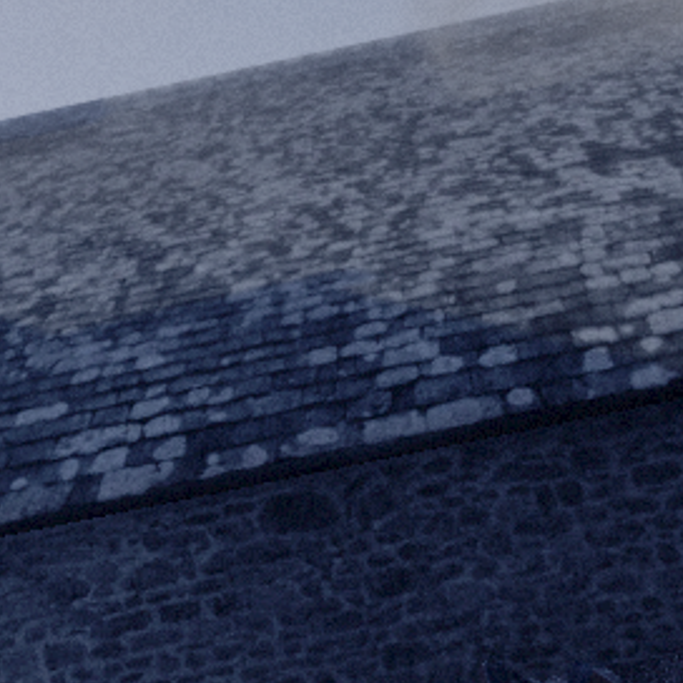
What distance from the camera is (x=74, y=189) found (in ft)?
41.1

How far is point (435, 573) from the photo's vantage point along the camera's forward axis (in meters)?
7.25

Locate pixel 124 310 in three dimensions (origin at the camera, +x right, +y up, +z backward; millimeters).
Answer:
(-2417, 364, -9810)

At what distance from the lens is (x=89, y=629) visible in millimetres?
7873

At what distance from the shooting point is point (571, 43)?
12.5 metres

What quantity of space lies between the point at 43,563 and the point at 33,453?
1.09m

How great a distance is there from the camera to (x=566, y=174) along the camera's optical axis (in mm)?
9501

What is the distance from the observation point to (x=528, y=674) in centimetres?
708

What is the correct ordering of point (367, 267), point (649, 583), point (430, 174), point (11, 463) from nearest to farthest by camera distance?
point (649, 583)
point (11, 463)
point (367, 267)
point (430, 174)

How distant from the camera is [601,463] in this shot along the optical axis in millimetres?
6966

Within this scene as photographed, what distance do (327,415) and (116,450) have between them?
2065 millimetres

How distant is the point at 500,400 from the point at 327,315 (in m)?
2.38

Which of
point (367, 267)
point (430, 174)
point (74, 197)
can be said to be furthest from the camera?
point (74, 197)

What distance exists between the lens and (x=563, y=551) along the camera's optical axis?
277 inches

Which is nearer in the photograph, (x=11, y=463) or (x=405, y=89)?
(x=11, y=463)

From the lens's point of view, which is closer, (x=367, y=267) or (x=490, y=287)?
(x=490, y=287)

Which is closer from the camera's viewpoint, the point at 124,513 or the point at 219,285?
the point at 124,513

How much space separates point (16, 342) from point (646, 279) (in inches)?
278

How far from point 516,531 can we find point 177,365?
155 inches

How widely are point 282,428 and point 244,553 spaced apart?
1.18 metres

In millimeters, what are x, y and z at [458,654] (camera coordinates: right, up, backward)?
(1086, -2830, -7202)

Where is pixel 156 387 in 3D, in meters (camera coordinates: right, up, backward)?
(-1.81, -0.47, -8.62)

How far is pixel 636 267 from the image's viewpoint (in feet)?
25.9
